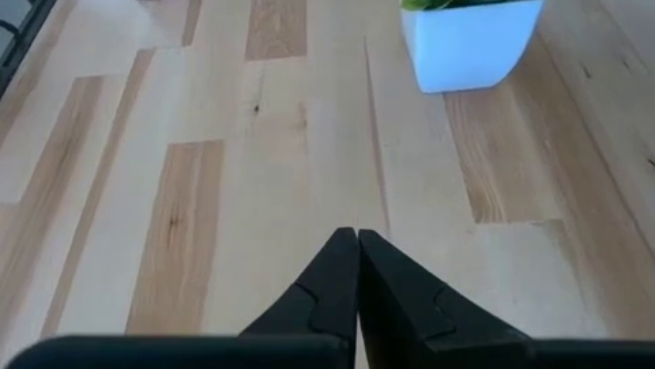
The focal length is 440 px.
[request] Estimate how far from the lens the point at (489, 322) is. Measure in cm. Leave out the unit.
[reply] 6.3
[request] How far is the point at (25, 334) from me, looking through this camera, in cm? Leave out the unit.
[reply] 21.2
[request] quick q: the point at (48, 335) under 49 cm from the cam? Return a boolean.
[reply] true
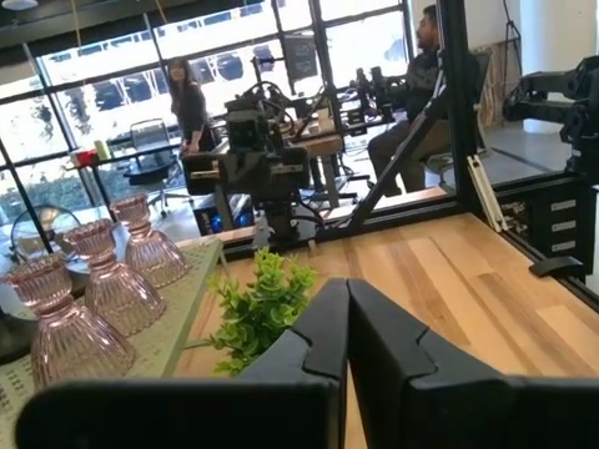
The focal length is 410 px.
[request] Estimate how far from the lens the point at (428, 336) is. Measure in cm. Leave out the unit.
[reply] 7.1
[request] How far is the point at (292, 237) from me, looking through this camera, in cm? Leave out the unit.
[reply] 84.1
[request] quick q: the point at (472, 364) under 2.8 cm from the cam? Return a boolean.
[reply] false
